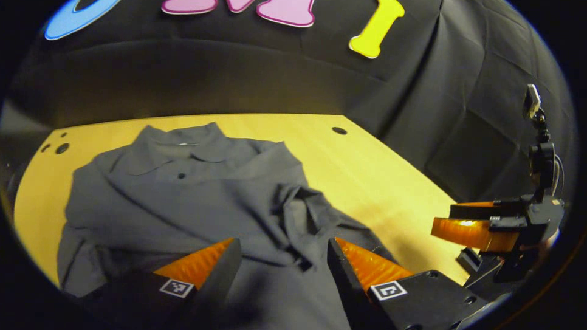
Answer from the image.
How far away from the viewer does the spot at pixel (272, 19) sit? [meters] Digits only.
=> 0.314
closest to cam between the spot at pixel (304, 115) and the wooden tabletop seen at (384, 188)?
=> wooden tabletop seen at (384, 188)
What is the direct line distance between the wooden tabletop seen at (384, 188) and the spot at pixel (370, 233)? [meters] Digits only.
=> 0.183
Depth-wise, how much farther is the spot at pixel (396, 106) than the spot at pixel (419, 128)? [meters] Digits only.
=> 0.094
